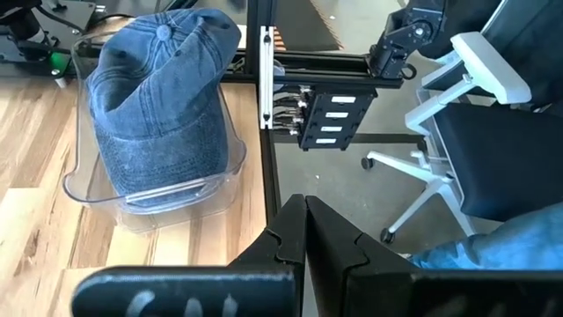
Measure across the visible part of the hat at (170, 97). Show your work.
True size ≈ 12.9 cm
Endpoints: (92, 114), (218, 88)
Apparent size = sqrt((218 - 92)^2 + (114 - 88)^2) = 129 px
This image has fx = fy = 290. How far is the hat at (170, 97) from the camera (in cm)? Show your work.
Depth = focal length * true size / apparent size = 290 * 12.9 / 129 = 29.0 cm
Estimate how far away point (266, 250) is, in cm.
6.4
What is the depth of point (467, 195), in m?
0.865
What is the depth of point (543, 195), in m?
0.879
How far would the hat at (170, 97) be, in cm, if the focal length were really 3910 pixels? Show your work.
Depth = focal length * true size / apparent size = 3910 * 12.9 / 129 = 391.0 cm
